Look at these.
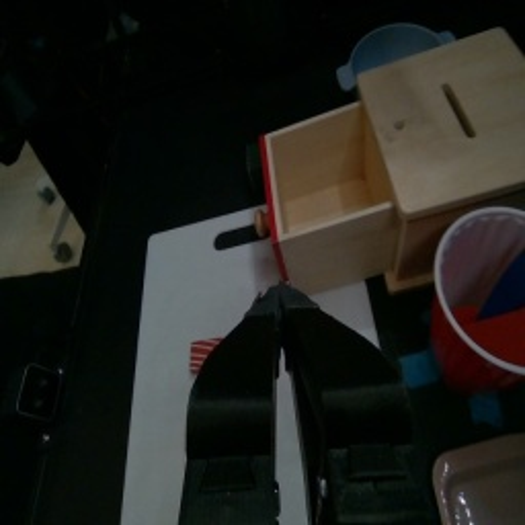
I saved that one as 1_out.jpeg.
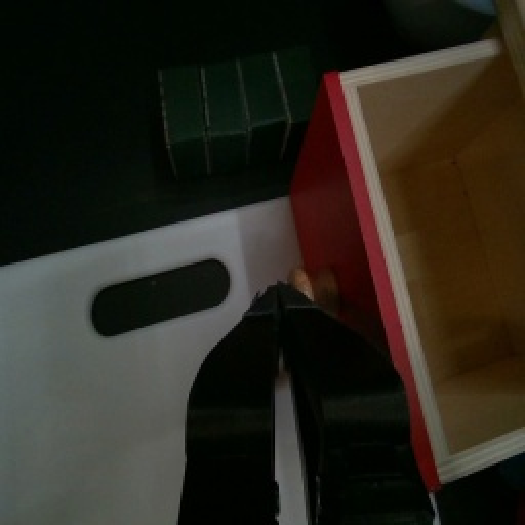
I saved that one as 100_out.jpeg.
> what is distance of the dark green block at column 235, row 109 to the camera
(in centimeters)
18.2 centimeters
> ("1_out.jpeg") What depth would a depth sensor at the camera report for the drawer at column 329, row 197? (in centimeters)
42.5 centimeters
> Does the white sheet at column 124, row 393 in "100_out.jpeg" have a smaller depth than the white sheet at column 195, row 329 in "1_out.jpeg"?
Yes
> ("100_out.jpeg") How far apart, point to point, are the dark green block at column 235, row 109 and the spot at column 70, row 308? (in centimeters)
13.2 centimeters
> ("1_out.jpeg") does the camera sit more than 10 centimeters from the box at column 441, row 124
Yes
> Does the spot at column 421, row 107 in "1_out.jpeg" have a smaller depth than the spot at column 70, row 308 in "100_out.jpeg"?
No
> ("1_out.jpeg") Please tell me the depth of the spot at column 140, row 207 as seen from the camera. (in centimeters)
51.1 centimeters
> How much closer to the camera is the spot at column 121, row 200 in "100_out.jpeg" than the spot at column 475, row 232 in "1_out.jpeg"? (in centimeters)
5.5 centimeters
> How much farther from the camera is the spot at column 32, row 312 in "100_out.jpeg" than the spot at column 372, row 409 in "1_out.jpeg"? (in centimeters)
11.8 centimeters
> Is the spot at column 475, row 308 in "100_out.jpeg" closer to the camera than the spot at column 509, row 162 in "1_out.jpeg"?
Yes
